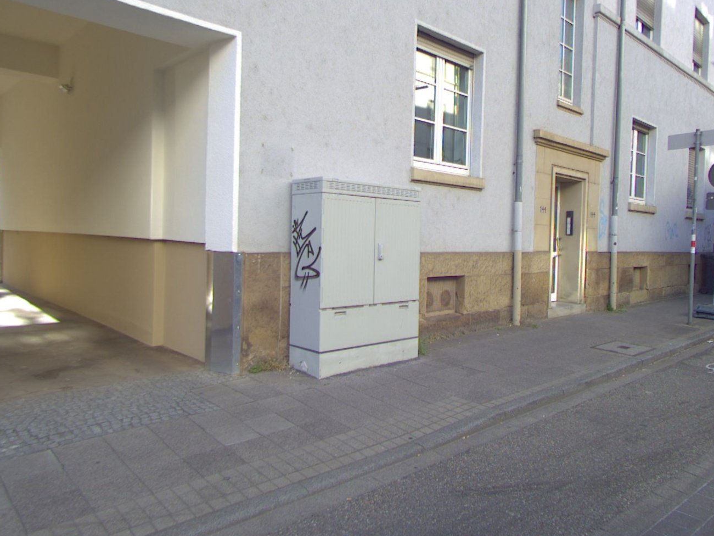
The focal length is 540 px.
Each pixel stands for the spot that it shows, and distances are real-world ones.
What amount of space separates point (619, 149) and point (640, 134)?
2637 millimetres

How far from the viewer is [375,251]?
18.3 feet

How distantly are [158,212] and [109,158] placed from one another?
1613 mm

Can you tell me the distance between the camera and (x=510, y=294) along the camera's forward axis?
27.1 ft

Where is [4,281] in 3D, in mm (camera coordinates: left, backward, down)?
(8095, -12711, 289)

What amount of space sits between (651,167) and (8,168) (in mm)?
14312

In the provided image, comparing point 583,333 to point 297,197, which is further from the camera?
point 583,333

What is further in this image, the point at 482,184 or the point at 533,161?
the point at 533,161

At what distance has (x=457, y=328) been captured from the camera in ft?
24.2

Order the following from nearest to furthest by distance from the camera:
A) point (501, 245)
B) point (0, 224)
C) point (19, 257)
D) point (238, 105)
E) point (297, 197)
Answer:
point (238, 105) → point (297, 197) → point (501, 245) → point (19, 257) → point (0, 224)

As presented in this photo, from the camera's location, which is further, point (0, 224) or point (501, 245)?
point (0, 224)

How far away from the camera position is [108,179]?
7253mm

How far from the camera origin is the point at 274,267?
5.39 meters

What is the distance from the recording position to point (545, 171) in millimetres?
8806

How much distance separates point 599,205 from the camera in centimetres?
1021

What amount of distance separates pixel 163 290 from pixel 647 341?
20.9 ft

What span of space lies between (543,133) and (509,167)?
101cm

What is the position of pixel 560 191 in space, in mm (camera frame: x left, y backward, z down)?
(-3831, -10134, -1376)

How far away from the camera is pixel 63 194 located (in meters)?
8.84

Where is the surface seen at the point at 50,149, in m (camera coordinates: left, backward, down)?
(5.24, -9.35, -1.96)

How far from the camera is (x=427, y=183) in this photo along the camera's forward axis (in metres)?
6.88

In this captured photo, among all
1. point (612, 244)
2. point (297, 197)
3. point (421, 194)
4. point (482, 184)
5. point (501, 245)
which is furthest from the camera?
point (612, 244)

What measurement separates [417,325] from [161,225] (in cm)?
329
